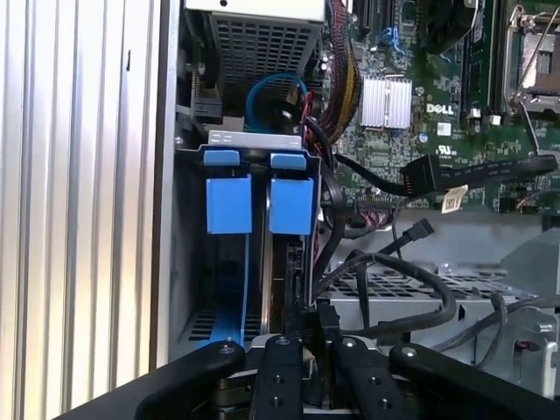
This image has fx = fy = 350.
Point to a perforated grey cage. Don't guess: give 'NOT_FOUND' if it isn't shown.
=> <411, 283>
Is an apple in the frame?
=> no
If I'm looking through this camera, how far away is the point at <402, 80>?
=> 11.9in
